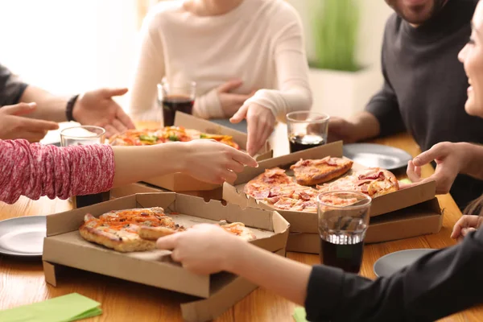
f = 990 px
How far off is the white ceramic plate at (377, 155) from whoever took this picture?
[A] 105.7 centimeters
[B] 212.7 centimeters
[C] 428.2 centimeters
B
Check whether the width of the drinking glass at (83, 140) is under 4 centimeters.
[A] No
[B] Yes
A
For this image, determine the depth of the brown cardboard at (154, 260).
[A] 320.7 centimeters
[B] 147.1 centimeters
B
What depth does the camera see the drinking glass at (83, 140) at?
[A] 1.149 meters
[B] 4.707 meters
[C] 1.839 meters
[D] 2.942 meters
C
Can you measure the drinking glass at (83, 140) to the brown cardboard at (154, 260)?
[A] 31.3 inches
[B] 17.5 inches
B
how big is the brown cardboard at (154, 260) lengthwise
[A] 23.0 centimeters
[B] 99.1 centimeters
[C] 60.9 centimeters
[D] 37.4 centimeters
D
